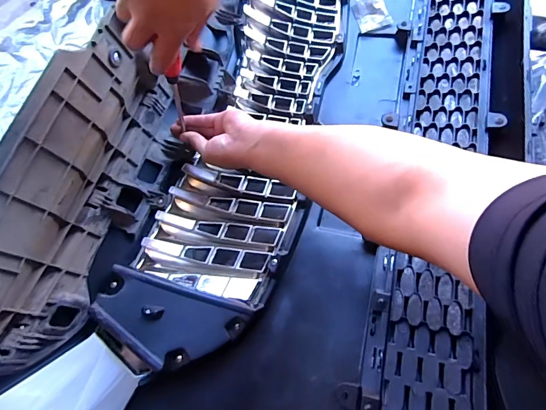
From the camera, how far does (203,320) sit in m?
0.475

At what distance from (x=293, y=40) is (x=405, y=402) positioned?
583mm

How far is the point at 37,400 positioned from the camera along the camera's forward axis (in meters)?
0.448

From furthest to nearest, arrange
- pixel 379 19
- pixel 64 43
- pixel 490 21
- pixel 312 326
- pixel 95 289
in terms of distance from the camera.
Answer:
pixel 64 43
pixel 379 19
pixel 490 21
pixel 312 326
pixel 95 289

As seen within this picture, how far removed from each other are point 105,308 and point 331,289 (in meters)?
0.288

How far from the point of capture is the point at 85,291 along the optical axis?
468 millimetres

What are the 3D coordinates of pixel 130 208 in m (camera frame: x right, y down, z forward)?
(-0.195, 0.002, 0.513)

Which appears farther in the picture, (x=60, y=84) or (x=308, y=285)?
(x=308, y=285)

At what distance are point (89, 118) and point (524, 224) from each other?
42.7 centimetres

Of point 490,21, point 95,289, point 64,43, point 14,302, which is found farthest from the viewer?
point 64,43

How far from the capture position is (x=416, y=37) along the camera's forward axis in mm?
632

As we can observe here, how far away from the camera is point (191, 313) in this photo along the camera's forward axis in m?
0.476

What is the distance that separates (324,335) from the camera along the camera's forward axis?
1.704 feet

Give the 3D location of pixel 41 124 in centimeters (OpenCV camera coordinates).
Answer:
(-23.3, -8.2, 37.2)

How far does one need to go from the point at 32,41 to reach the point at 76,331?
63.4 centimetres

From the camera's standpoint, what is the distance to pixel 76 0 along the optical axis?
780 millimetres

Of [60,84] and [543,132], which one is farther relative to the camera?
[543,132]

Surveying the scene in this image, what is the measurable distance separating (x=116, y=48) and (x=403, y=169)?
1.193 feet

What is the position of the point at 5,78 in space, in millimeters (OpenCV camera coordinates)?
(-535, -254, 729)

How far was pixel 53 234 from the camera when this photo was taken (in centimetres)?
42.0

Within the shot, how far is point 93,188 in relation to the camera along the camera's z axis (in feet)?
1.557

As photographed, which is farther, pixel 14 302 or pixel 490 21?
pixel 490 21

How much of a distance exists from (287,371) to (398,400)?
0.143 meters
